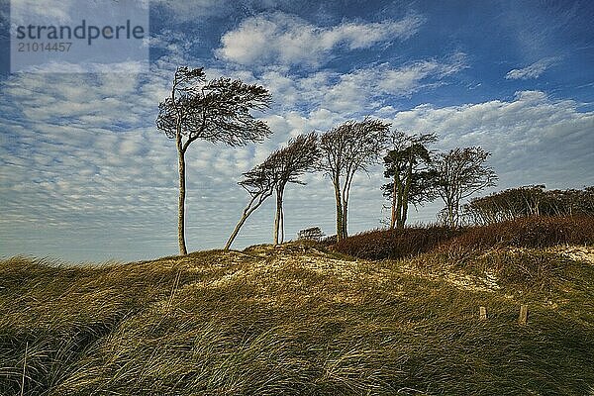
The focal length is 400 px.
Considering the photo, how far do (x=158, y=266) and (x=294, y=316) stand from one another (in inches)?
170

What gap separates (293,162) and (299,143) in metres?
1.01

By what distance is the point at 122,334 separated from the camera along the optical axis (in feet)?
14.6

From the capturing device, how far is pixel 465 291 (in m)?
7.61

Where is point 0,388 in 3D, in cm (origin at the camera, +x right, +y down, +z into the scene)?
(-259, 166, 353)

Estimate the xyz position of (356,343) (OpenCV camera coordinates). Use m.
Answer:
(0.67, 1.61, 4.50)

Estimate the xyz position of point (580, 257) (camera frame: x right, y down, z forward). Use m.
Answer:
(6.59, 1.39, 9.41)

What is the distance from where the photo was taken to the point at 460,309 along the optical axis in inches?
250

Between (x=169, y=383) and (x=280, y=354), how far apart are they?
1072 millimetres

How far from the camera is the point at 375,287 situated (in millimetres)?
7383

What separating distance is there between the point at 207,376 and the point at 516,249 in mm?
8870

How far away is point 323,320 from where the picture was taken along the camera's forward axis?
519 centimetres

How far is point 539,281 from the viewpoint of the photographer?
27.5 feet

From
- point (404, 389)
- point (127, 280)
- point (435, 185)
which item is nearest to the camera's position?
point (404, 389)

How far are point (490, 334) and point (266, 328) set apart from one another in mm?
2838

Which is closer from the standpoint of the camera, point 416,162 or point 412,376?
point 412,376

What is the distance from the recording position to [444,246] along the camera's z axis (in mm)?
11172

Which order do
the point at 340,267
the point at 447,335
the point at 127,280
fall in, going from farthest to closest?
the point at 340,267, the point at 127,280, the point at 447,335

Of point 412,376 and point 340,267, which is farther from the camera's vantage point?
point 340,267

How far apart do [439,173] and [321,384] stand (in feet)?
71.7

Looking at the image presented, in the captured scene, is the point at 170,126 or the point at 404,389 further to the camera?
the point at 170,126

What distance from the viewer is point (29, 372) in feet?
12.0

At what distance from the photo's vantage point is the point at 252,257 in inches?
409
